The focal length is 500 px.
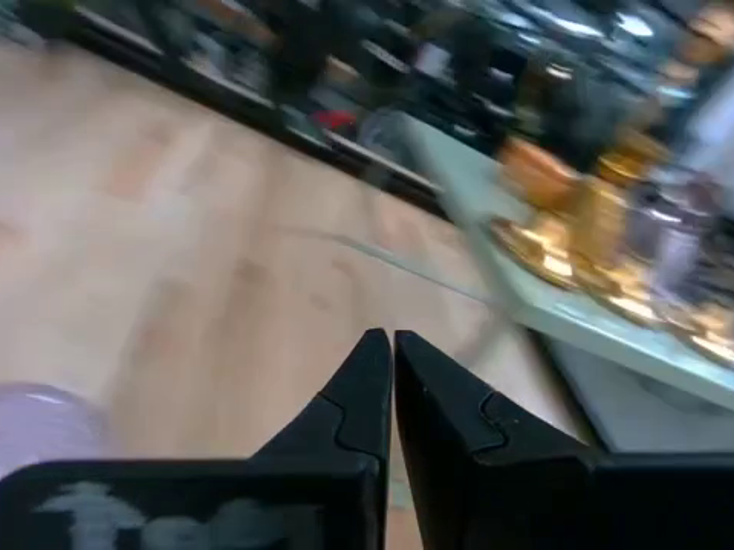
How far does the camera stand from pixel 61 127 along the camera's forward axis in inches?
17.44

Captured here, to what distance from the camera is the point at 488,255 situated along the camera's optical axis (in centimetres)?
26.9

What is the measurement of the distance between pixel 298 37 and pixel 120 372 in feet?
1.44

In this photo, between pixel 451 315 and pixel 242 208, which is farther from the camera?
pixel 451 315

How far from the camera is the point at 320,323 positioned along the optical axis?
1.335 ft

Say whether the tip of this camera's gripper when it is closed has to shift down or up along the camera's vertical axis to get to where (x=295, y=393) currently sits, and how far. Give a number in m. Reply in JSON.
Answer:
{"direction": "down", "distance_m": 0.059}

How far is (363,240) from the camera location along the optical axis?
1.919ft

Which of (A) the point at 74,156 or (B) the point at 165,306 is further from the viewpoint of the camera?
(A) the point at 74,156

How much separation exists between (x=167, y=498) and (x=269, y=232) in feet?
1.51

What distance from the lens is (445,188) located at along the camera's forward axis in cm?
34.3

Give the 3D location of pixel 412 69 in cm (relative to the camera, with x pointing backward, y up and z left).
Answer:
(-57.0, 23.5, -5.1)

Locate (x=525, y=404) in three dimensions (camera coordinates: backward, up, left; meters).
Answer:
(-0.471, -0.121, -0.148)

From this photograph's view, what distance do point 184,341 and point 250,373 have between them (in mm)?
46

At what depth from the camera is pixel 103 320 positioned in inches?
11.48

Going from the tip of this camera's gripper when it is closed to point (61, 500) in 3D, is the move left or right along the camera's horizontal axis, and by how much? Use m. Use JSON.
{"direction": "left", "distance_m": 0.028}

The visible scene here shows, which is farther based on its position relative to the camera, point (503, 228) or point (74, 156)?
point (74, 156)

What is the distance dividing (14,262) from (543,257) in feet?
1.01

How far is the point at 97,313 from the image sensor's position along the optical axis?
0.961ft

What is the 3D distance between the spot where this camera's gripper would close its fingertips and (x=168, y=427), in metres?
0.20

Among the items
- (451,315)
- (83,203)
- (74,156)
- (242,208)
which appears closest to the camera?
(83,203)

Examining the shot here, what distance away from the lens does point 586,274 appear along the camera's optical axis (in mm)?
306

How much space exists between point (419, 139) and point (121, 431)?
12.43 inches

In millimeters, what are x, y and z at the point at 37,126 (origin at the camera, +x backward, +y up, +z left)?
(-424, 130, 288)

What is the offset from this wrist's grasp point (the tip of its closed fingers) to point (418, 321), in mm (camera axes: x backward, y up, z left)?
(-387, -27, -43)

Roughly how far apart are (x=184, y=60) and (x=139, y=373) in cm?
54.8

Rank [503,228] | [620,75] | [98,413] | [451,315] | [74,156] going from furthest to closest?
1. [620,75]
2. [451,315]
3. [74,156]
4. [503,228]
5. [98,413]

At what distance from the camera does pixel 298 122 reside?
2.399 ft
